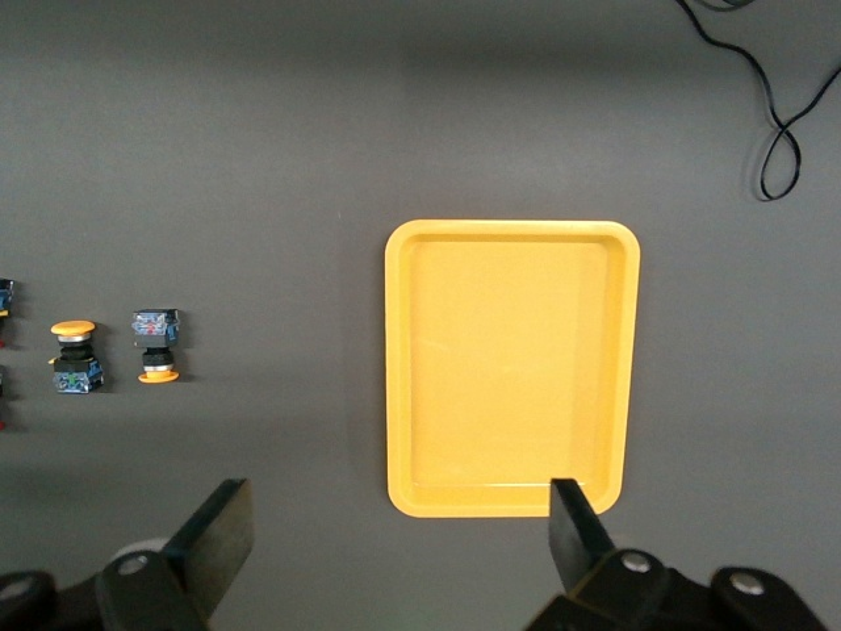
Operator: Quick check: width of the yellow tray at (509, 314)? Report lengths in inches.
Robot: Just about 10in.
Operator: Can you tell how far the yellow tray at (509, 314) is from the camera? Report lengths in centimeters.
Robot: 56cm, roughly.
